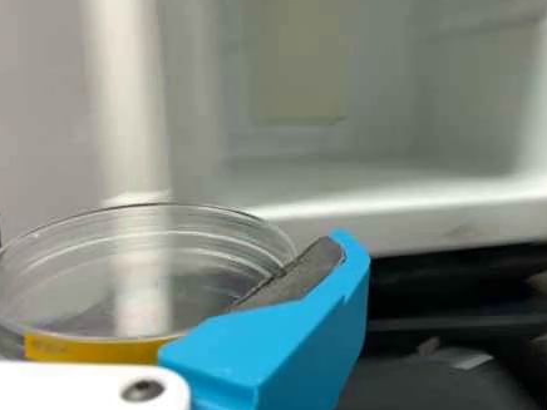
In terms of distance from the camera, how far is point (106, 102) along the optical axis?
33.6cm

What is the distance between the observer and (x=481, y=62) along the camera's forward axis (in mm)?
484

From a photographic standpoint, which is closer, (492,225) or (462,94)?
(492,225)

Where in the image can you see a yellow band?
[94, 350]

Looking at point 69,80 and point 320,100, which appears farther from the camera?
point 320,100

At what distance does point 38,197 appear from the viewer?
13.55 inches

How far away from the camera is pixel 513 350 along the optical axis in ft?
1.199

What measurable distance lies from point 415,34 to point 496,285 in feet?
1.135

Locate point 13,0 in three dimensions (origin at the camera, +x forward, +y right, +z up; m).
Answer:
(0.324, -0.143, 0.113)

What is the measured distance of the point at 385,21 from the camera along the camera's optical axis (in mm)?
636

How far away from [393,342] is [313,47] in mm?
396

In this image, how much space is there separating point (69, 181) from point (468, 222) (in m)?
0.250

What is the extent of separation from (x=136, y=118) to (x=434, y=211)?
0.633ft

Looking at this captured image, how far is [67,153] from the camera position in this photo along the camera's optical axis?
34.1 cm

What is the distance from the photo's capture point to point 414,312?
0.366 meters

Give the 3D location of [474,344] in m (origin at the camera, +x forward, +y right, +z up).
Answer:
(0.363, 0.131, -0.091)

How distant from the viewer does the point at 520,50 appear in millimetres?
423
